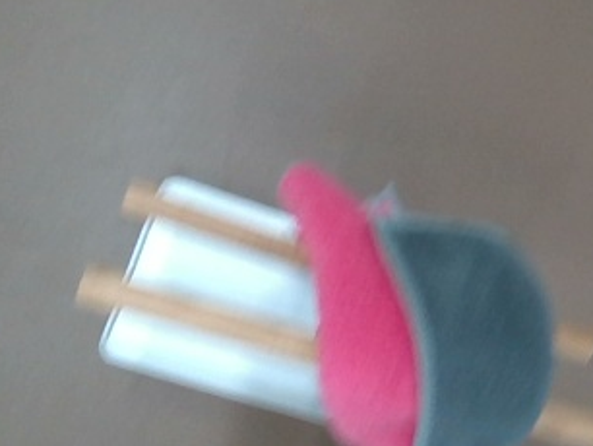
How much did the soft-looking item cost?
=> Can't tell from the photo.
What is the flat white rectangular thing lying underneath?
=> Two long sticks and a soft item
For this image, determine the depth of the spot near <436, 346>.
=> 30.7 centimeters
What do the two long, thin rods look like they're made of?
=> Wood, by the look of it
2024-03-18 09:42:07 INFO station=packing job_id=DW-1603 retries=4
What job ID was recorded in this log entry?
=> The job ID recorded in the log entry is DW-1603.
